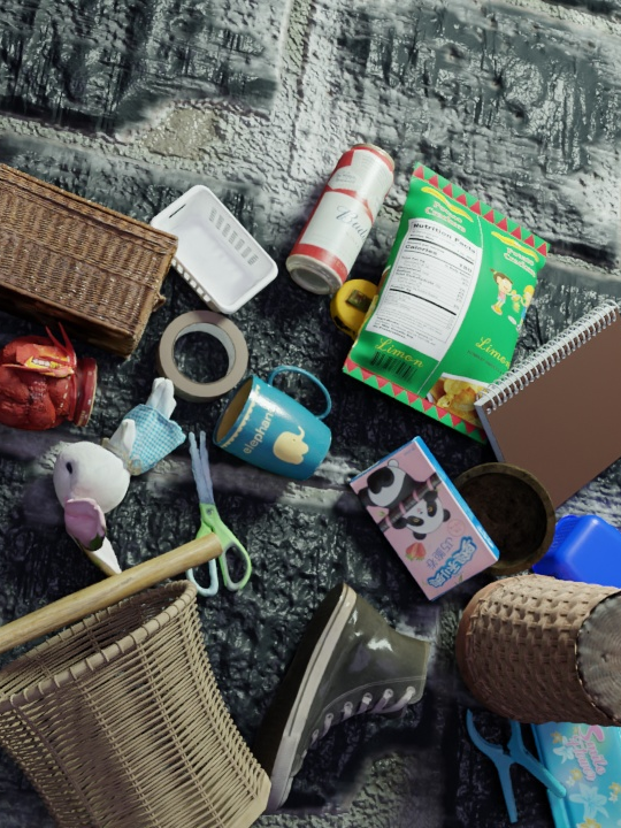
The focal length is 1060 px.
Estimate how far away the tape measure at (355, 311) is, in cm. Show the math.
Edges: (366, 279), (342, 331)
Physical span ≈ 6.3 cm
Span in the image = sqrt((366 - 342)^2 + (331 - 279)^2) = 57 px
Distance = focal length * physical span / span in the image = 1060 * 6.3 / 57 = 117.2 cm
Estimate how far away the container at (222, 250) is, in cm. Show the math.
Edges: (170, 204), (252, 298)
Physical span ≈ 13.4 cm
Span in the image = sqrt((252 - 170)^2 + (298 - 204)^2) = 125 px
Distance = focal length * physical span / span in the image = 1060 * 13.4 / 125 = 113.6 cm
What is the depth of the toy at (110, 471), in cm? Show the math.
Edges: (167, 378), (83, 550)
Physical span ≈ 18.9 cm
Span in the image = sqrt((167 - 83)^2 + (550 - 378)^2) = 191 px
Distance = focal length * physical span / span in the image = 1060 * 18.9 / 191 = 104.9 cm
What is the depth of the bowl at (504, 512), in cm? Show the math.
Edges: (487, 462), (531, 568)
Physical span ≈ 12.3 cm
Span in the image = sqrt((531 - 487)^2 + (568 - 462)^2) = 115 px
Distance = focal length * physical span / span in the image = 1060 * 12.3 / 115 = 113.4 cm
